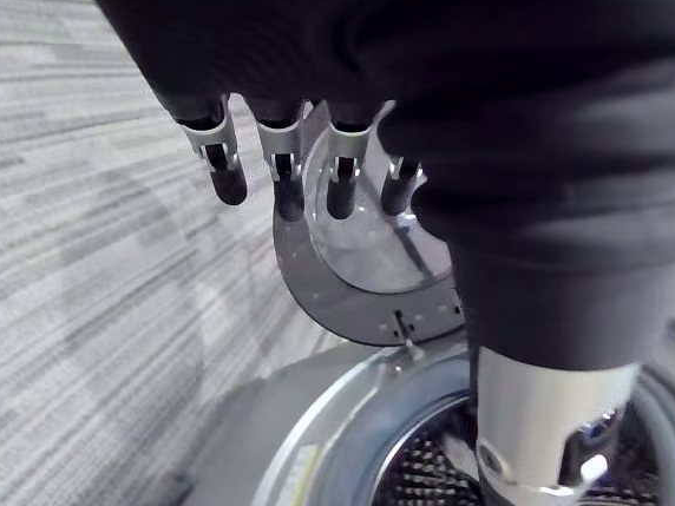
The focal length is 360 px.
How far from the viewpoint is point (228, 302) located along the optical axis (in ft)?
2.54

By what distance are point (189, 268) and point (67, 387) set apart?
0.30 meters

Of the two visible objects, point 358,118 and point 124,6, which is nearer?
point 124,6

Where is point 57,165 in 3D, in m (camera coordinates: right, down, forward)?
(-0.491, -0.153, 0.656)

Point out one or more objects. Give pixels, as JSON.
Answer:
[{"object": "glass ring", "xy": [360, 281]}]

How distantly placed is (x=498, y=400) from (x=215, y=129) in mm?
127

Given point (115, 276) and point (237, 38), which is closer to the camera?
point (237, 38)

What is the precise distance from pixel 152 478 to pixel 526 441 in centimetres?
62.1

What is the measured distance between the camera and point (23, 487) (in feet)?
1.39

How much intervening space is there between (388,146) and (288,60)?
0.03 m

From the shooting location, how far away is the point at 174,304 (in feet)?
2.25

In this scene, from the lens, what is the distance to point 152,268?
2.265ft

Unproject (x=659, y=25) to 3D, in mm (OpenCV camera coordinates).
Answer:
(36, -26, 39)

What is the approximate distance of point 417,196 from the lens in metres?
0.07

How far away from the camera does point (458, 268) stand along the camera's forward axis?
72 millimetres

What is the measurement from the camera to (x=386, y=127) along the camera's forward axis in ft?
0.22

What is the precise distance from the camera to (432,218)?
0.07 meters

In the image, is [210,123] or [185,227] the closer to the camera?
[210,123]
